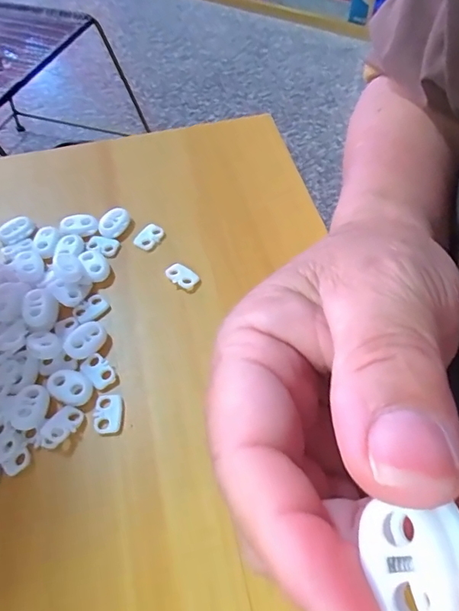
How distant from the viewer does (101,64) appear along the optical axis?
1.518m

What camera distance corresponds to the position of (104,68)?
59.23 inches

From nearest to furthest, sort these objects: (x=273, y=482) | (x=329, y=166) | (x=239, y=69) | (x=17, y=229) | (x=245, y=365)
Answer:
(x=273, y=482), (x=245, y=365), (x=17, y=229), (x=329, y=166), (x=239, y=69)

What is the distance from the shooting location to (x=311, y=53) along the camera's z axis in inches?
55.44

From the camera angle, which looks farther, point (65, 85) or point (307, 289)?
point (65, 85)

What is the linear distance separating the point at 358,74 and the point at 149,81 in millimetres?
626

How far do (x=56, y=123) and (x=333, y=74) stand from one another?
804 mm

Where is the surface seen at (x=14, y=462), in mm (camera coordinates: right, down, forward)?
(-93, 68, 203)

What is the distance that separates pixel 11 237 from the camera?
0.916 ft

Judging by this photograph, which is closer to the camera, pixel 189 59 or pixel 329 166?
pixel 329 166

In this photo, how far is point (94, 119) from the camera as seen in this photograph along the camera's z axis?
1.285 meters

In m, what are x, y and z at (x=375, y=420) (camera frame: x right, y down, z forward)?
(0.026, 0.021, 0.083)

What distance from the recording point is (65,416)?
214 mm

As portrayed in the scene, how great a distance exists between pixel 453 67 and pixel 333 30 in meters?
1.623

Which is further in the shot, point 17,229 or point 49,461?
point 17,229

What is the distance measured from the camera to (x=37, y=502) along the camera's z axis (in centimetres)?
19.8

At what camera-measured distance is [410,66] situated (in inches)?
9.54

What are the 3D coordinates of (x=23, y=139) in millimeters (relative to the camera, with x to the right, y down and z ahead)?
(-581, -469, 1320)

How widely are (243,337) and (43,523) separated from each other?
0.454ft

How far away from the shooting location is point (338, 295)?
116mm

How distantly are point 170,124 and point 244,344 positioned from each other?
4.281 ft

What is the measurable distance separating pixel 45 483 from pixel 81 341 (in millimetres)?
66

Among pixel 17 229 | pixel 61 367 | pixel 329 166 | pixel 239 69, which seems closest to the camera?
pixel 61 367
